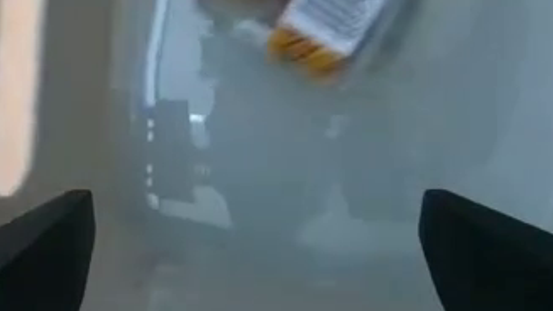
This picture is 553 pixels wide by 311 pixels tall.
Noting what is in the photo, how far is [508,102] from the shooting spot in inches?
6.95

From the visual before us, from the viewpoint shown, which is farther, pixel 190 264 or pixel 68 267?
pixel 190 264

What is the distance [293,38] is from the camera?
165 millimetres

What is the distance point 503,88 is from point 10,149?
0.520ft

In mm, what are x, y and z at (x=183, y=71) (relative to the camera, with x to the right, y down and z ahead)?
(-30, -27, 172)

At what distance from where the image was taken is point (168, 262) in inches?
7.08

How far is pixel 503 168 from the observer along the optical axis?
7.07 inches

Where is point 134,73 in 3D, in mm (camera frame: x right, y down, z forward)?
(-46, -27, 172)

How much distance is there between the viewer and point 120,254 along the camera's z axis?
0.180m

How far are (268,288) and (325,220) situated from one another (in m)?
0.029

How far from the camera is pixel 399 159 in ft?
0.585

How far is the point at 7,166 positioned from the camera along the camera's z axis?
0.574 feet

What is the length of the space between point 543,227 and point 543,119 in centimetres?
3.4

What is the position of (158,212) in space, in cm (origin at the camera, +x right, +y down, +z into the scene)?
(-3.9, 1.9, 17.8)

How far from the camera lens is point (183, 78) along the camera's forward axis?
0.173 meters

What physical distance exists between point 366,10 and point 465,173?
60 millimetres

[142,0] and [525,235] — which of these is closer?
[525,235]

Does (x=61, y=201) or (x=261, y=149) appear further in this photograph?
(x=261, y=149)

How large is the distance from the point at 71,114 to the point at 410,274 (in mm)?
121

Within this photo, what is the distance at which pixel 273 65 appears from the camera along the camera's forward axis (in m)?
0.173
